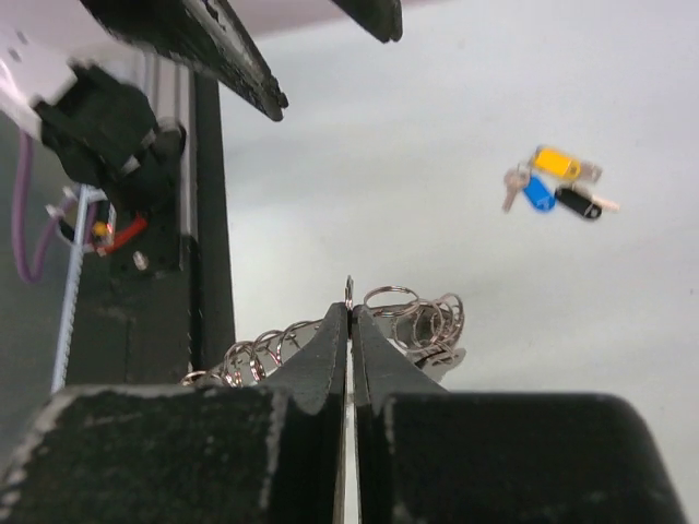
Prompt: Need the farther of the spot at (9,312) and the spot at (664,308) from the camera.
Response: the spot at (9,312)

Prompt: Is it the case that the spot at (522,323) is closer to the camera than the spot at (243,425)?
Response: no

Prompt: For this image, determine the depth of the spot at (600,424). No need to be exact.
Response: around 0.03 m

